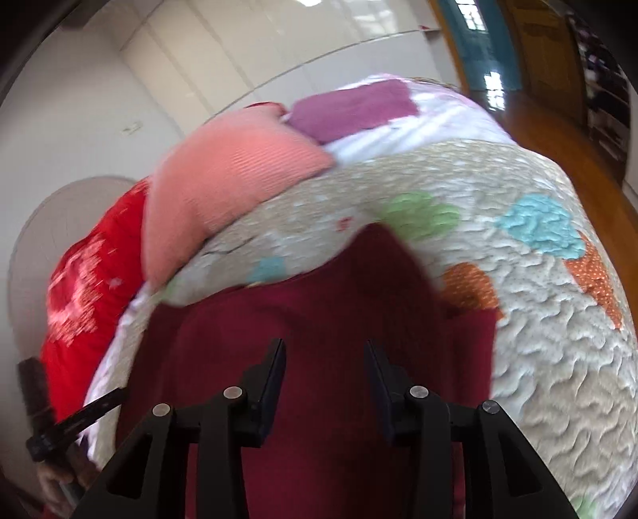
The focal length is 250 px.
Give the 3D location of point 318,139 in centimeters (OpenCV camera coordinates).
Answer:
(-0.3, -31.0, 46.9)

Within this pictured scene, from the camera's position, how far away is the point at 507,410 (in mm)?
101

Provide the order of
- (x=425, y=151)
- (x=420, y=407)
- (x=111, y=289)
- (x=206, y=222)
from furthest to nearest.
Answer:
(x=111, y=289), (x=206, y=222), (x=425, y=151), (x=420, y=407)

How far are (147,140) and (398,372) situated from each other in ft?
7.46

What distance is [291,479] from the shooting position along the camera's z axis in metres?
0.12

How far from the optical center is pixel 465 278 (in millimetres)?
164

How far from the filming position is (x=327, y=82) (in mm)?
1294

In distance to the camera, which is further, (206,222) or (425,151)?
(206,222)

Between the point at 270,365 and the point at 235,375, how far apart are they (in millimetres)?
112

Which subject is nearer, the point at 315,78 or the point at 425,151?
the point at 425,151

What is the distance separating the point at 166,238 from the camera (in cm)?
36.5

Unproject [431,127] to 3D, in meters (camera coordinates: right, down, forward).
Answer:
(0.191, -0.265, 0.328)

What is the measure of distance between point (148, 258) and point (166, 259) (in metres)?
0.05

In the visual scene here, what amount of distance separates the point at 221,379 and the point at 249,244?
8.02 inches

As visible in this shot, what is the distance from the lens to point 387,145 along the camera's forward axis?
34.8 centimetres

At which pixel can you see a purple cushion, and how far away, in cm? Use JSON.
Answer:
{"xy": [354, 107], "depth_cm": 46.2}

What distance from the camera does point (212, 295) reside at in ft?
0.99

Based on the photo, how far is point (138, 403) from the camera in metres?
0.21
